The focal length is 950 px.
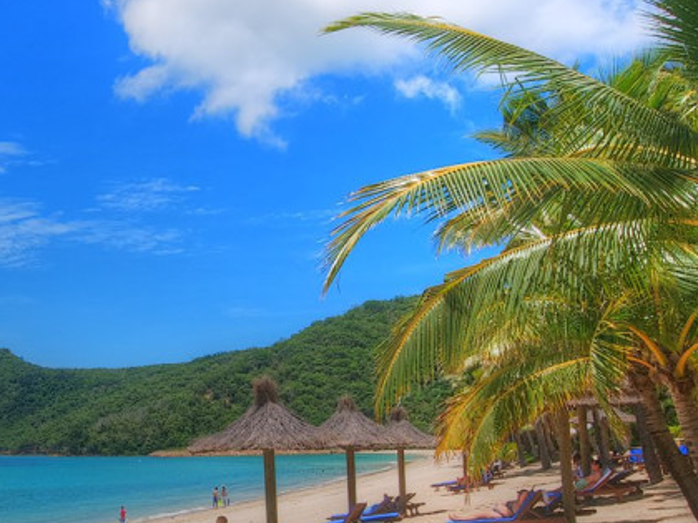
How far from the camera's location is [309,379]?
61927 mm

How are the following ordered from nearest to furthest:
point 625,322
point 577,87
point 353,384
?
point 577,87 < point 625,322 < point 353,384

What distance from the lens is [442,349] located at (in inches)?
347

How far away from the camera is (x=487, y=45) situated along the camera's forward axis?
6.61 m

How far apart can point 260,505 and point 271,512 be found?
18794mm

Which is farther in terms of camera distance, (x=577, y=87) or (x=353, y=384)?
(x=353, y=384)

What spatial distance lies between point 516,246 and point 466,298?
0.62 metres

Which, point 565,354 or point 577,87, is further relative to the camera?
point 565,354

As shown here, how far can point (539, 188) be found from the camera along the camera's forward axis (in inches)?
242

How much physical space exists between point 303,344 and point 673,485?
196 ft

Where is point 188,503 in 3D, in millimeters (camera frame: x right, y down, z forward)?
(-6623, 9827, 37864)

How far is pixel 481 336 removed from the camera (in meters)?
9.81

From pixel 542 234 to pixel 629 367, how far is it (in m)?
3.40

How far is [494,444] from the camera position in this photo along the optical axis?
1316 centimetres

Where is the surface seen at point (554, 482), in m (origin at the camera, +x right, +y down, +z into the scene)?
(5.16, 5.99, 27.82)

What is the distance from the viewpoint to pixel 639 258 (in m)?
7.50

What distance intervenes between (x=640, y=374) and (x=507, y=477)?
2159 centimetres

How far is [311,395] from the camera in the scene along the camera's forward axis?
189ft

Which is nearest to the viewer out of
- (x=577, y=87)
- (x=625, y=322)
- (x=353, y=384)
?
(x=577, y=87)

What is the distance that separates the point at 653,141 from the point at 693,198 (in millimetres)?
488

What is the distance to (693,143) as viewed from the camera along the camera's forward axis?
20.9ft

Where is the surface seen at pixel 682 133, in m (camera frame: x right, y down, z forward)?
(1.90, -0.77, 6.37)
